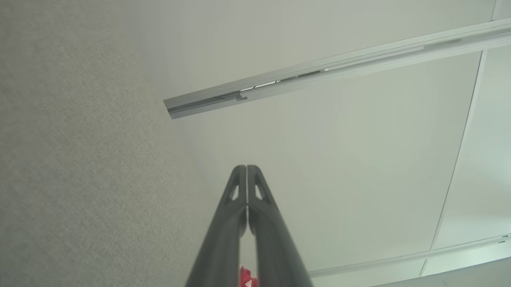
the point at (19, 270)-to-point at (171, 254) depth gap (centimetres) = 15.8
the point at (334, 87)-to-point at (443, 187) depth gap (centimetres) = 24.6
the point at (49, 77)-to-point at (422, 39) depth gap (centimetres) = 46.6
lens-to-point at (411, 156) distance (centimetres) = 84.7
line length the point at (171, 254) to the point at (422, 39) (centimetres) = 82.2
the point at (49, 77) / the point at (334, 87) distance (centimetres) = 69.5
